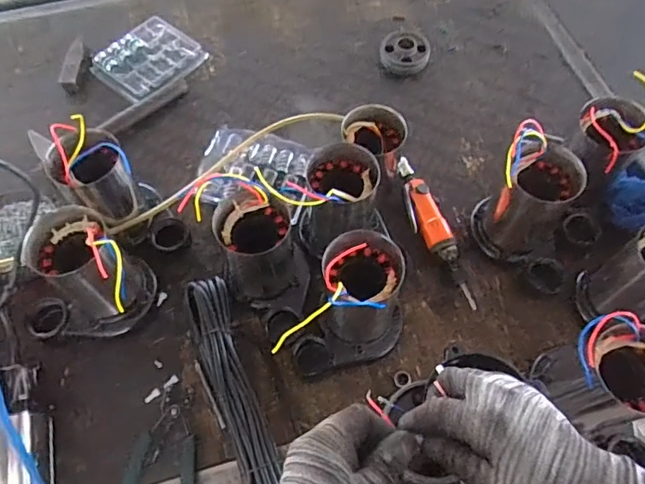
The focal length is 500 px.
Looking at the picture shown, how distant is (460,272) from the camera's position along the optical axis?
0.73m

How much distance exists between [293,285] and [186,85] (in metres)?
0.45

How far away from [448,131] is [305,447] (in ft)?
2.10

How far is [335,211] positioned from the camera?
0.66 m

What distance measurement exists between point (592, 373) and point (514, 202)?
26.2cm

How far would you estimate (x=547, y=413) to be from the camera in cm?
37.3

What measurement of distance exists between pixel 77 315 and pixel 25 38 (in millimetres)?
620

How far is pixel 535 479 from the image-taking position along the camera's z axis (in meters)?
0.34

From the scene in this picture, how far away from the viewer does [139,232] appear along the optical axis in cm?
73.1

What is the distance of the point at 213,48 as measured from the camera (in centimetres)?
96.0

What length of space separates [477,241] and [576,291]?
0.499 ft

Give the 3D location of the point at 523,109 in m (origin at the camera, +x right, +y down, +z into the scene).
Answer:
(0.348, -0.229, 0.871)

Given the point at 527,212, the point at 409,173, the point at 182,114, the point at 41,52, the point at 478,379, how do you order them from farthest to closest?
the point at 41,52, the point at 182,114, the point at 409,173, the point at 527,212, the point at 478,379

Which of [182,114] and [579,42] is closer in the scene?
[182,114]

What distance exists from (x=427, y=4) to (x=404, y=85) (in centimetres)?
25.3

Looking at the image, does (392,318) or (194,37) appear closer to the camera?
(392,318)

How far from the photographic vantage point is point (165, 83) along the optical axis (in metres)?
0.92

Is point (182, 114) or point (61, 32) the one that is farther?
point (61, 32)

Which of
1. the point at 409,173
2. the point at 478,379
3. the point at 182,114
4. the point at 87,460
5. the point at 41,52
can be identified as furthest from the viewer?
the point at 41,52

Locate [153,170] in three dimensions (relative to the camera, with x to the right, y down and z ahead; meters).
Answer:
(-0.273, -0.116, 0.817)

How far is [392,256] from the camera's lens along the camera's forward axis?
61.0 cm

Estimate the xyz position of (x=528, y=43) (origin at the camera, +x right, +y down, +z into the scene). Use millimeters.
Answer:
(407, -392, 995)

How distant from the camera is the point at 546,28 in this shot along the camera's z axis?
1010mm
